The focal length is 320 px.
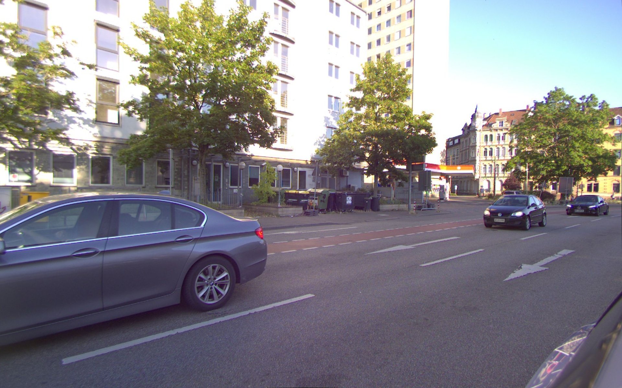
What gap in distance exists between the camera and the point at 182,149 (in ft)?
64.9

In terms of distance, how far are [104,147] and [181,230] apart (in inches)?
641

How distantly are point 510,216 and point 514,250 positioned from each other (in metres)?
5.65

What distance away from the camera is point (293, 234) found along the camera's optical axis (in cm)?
1139

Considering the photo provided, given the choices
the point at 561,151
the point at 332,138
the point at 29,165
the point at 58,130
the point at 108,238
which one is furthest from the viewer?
the point at 561,151

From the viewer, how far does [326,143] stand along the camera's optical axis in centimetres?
2679

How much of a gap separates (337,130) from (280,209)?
10449 millimetres

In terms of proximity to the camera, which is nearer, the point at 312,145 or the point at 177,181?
the point at 177,181

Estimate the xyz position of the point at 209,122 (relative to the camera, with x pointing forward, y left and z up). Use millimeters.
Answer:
(13714, 4135, 2790)

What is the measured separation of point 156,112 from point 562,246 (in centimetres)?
1520

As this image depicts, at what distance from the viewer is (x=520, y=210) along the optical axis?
13297 mm

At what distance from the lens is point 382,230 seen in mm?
12640

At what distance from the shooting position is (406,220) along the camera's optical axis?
56.7 feet

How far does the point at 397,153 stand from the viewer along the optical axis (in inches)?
876

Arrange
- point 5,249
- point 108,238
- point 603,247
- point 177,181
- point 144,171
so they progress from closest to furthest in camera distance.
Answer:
point 5,249, point 108,238, point 603,247, point 144,171, point 177,181

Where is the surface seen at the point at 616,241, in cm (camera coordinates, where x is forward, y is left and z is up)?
(989, -951, -150)

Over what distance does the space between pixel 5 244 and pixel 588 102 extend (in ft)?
197

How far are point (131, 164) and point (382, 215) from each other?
1403cm

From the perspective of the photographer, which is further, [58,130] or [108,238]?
[58,130]

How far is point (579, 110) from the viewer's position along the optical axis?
141ft

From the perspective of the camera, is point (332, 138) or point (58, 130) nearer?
point (58, 130)

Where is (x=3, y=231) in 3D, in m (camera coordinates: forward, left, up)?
(2.81, 2.65, -0.35)

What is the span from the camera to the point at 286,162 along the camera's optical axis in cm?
2412
